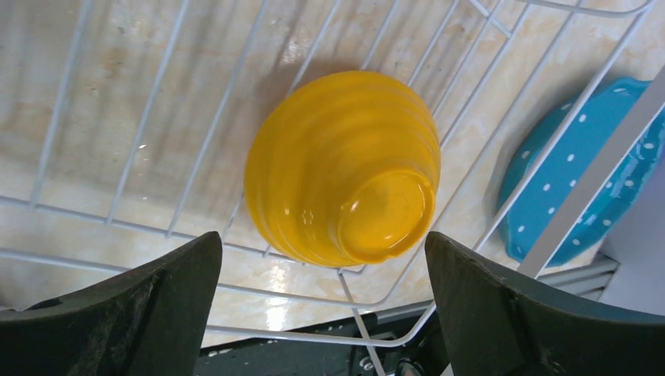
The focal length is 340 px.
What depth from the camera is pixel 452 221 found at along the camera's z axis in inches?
12.05

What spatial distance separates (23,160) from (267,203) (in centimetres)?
12.3

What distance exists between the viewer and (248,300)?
0.851 ft

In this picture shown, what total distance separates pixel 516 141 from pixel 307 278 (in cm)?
21.3

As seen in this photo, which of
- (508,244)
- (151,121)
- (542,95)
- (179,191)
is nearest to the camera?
(151,121)

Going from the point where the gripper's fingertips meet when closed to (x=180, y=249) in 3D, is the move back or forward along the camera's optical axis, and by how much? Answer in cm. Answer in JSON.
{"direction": "back", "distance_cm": 3.4}

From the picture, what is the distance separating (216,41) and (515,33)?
0.673 feet

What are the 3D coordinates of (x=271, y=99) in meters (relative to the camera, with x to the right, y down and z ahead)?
(-0.036, -0.053, 0.199)

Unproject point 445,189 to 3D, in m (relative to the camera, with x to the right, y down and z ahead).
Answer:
(0.095, -0.001, 0.286)

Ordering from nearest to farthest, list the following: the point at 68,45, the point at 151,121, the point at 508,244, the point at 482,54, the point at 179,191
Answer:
the point at 68,45 < the point at 151,121 < the point at 179,191 < the point at 482,54 < the point at 508,244

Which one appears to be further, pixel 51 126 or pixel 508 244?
pixel 508 244

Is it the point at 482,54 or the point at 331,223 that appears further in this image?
the point at 482,54

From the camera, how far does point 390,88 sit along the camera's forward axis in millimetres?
178

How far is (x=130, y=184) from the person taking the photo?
0.190 m

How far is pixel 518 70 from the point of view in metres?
0.258

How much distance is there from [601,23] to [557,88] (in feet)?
0.182

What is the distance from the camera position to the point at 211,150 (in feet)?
0.651

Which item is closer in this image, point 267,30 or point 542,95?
point 267,30

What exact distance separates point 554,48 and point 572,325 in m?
0.274

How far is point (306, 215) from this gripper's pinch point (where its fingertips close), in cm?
2.1

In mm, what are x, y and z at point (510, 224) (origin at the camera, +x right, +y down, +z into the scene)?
(172, 33, 325)

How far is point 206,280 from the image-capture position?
12.6cm

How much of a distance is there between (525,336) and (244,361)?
0.870ft

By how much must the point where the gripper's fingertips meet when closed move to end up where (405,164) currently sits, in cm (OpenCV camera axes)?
(3.8, -3.3, 1.3)

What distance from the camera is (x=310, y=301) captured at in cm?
28.5

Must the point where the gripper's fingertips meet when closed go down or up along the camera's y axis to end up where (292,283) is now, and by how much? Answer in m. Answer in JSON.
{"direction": "down", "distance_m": 0.054}

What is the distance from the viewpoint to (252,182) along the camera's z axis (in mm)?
178
